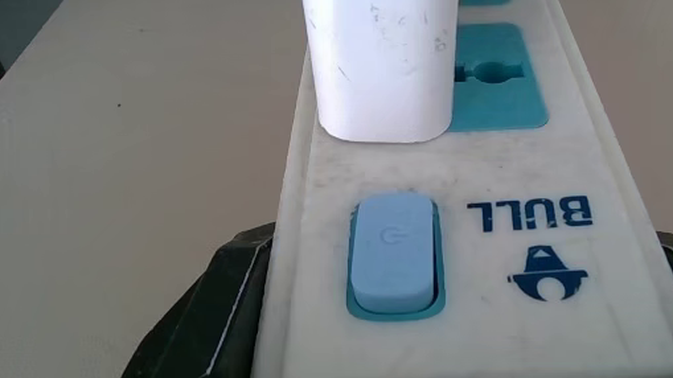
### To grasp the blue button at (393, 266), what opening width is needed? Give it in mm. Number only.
10

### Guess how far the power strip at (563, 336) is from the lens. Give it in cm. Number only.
6.4

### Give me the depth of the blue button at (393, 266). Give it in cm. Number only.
6.7

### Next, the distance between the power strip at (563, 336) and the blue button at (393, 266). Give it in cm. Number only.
2.3

